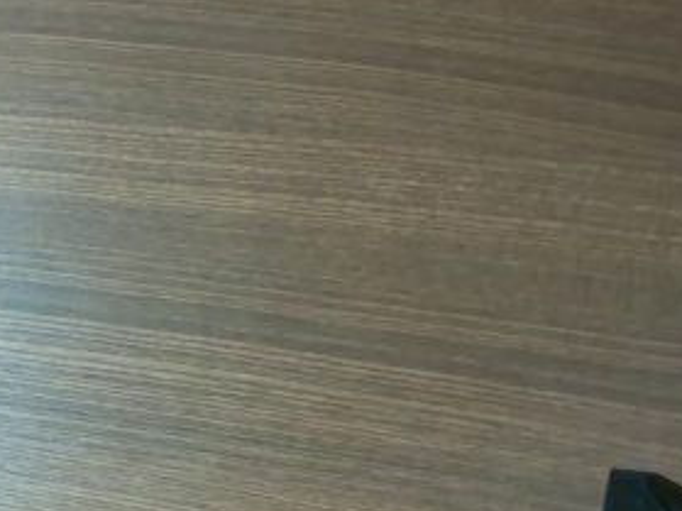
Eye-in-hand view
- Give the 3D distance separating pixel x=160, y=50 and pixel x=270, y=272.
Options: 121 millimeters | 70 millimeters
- 121 millimeters
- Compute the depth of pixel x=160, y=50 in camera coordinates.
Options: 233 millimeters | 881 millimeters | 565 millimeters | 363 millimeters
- 363 millimeters
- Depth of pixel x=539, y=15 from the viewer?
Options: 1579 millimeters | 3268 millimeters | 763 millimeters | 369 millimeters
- 369 millimeters
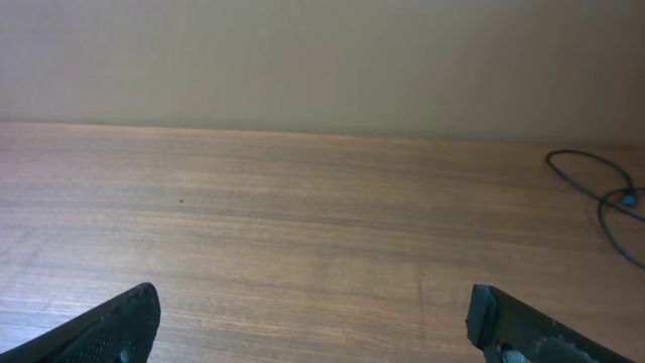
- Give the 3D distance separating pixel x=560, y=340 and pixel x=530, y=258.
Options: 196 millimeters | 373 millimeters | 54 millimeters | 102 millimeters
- 373 millimeters
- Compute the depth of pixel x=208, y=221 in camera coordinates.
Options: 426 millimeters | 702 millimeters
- 426 millimeters
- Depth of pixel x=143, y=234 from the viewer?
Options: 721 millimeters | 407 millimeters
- 407 millimeters
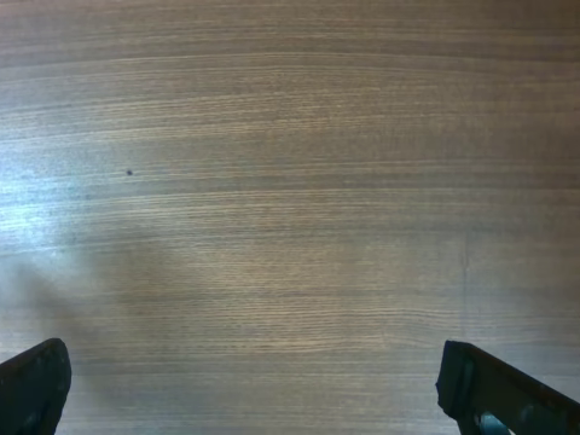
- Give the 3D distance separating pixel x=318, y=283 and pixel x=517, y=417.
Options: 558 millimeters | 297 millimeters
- 297 millimeters
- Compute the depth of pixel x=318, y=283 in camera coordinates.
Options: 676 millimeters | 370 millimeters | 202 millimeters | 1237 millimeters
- 370 millimeters
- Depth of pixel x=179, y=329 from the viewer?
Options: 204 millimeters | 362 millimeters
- 362 millimeters
